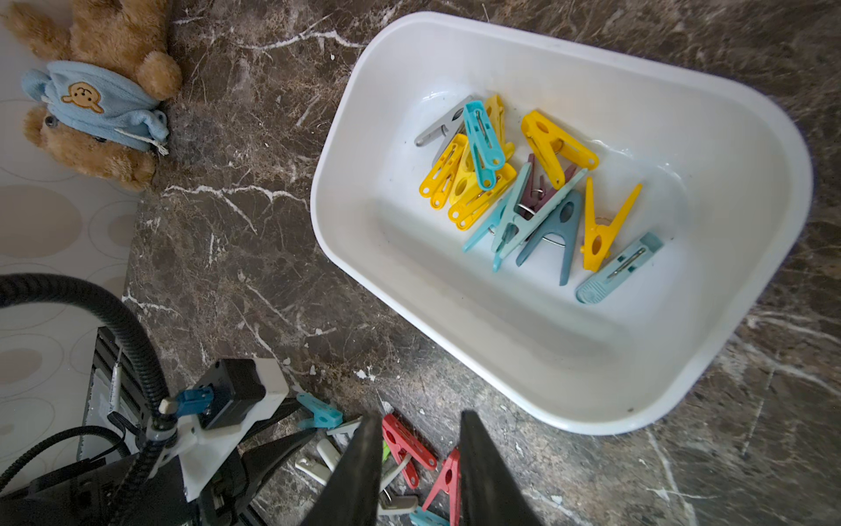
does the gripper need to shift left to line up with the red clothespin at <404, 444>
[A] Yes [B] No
[A]
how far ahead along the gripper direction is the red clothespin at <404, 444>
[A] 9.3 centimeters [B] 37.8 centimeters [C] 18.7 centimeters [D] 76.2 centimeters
[A]
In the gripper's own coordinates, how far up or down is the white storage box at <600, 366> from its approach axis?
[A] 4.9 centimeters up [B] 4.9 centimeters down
[B]
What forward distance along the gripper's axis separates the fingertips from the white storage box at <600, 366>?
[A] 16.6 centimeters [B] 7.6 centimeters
[B]
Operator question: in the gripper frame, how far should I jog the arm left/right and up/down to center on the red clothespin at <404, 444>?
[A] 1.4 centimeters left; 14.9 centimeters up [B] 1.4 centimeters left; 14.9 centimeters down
[B]
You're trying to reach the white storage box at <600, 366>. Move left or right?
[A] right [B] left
[A]
